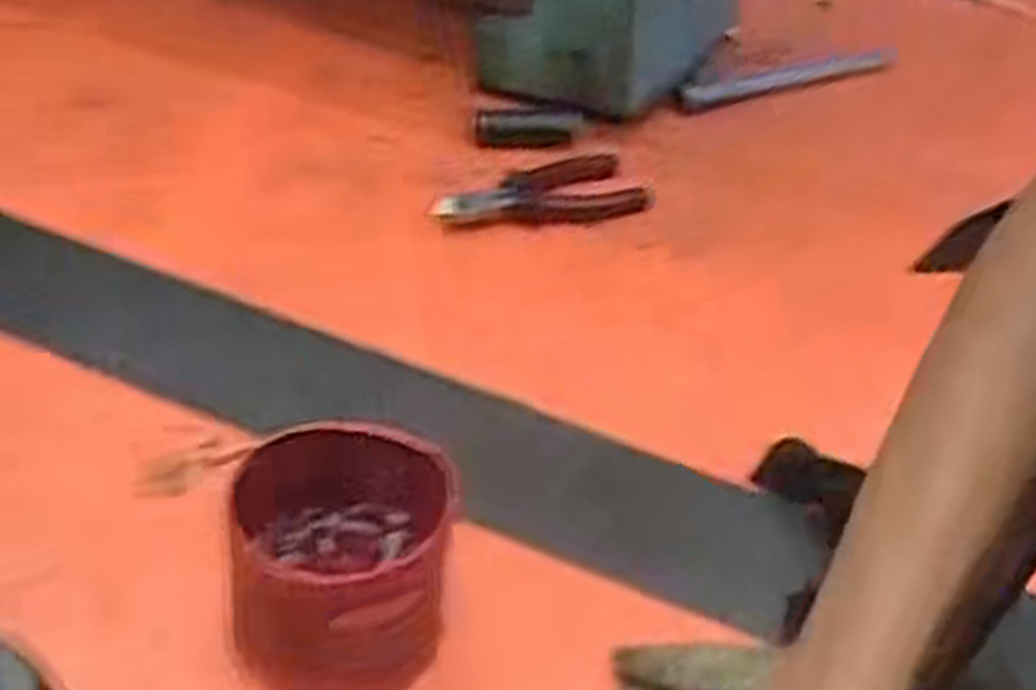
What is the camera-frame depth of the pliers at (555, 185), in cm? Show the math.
Edges: (438, 222), (649, 186)
Actual span parallel to the image plane ≈ 15.3 cm
Span in the image = sqrt((649 - 438)^2 + (222 - 186)^2) = 214 px
Focal length ≈ 1340 px
Distance from the camera = focal length * actual span / span in the image = 1340 * 15.3 / 214 = 95.8 cm
